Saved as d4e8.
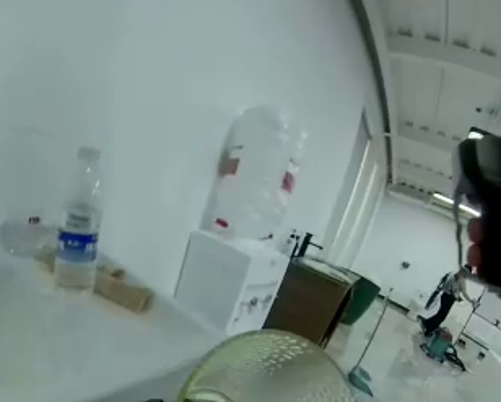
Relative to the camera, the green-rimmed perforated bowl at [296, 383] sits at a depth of 12.1 centimeters.
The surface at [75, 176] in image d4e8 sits 28.6 centimeters from the camera.
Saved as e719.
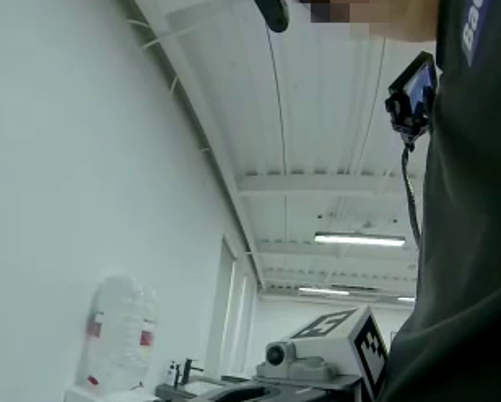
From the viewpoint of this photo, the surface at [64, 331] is 60.9 centimeters away.
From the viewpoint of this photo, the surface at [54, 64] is 74.0 centimeters away.
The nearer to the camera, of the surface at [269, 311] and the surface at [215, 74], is the surface at [215, 74].
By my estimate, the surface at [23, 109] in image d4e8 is 39.1 centimeters from the camera.
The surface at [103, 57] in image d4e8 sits 52.8 centimeters from the camera.
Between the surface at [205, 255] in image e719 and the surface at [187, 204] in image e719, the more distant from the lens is the surface at [205, 255] in image e719.
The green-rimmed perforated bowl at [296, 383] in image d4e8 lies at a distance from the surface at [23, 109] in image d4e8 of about 64.7 centimeters.
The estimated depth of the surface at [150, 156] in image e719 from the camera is 141.0 centimeters.
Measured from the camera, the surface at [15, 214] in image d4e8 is 37.2 centimeters away.
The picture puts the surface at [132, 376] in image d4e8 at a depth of 16.7 centimeters.
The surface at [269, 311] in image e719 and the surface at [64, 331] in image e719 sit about 508.4 centimeters from each other.
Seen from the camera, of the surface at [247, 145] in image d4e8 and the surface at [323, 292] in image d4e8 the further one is the surface at [323, 292] in image d4e8.
